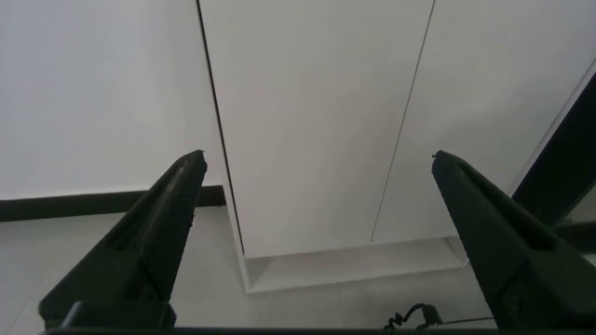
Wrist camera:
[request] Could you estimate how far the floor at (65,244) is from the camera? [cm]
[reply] 61.3
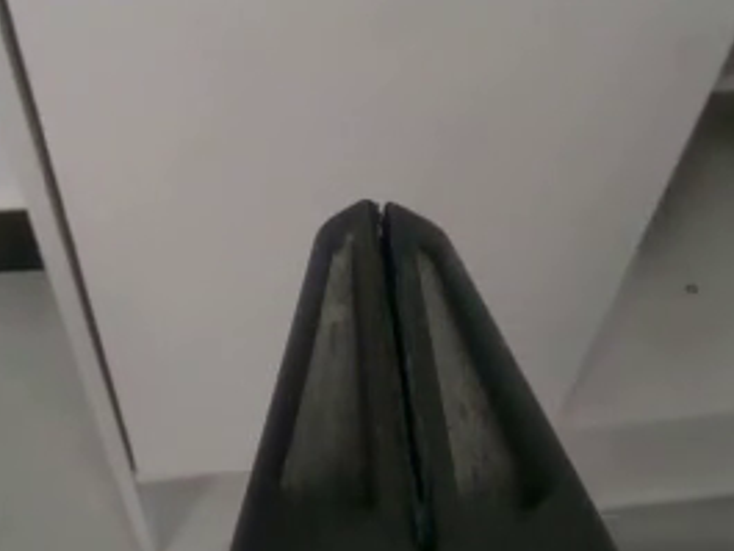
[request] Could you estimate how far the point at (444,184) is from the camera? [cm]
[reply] 33.9
